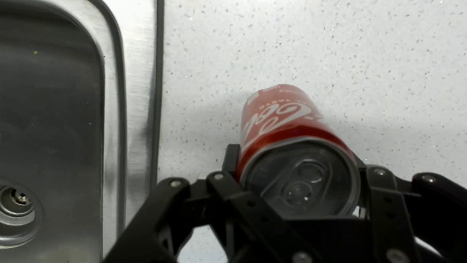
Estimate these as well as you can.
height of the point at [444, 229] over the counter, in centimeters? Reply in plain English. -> It's 17.2 cm up.
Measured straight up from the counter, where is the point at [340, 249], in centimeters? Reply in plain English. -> Its height is 18.9 cm.
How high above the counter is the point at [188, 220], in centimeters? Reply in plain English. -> Its height is 15.0 cm.
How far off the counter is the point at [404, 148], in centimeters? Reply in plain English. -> Its height is 0.0 cm.
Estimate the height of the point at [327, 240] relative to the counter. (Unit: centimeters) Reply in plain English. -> It's 18.5 cm up.
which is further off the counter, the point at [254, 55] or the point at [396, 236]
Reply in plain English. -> It's the point at [396, 236].
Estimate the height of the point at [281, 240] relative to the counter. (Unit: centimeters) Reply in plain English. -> Its height is 19.1 cm.
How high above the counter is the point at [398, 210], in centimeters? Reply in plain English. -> It's 18.4 cm up.
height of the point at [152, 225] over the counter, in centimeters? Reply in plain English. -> It's 17.1 cm up.
